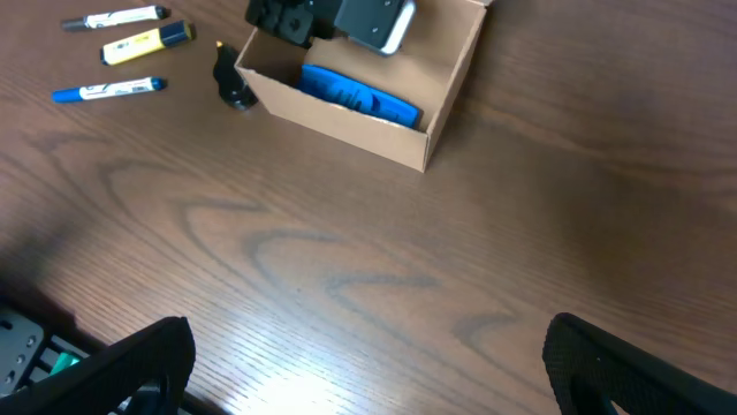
Q: How far across, left or right, is the box at (347, 115) from the jaws (mm)?
A: For the box at (347, 115): 18 mm left.
Q: Is the box at (347, 115) beyond where the jaws end up after a 400 mm advance along their pointing direction? Answer yes or no.
A: no
Q: Is the box at (347, 115) higher or lower than the gripper's aim point in the wrist camera, and by what distance (mm)?
A: The box at (347, 115) is 4 mm up.
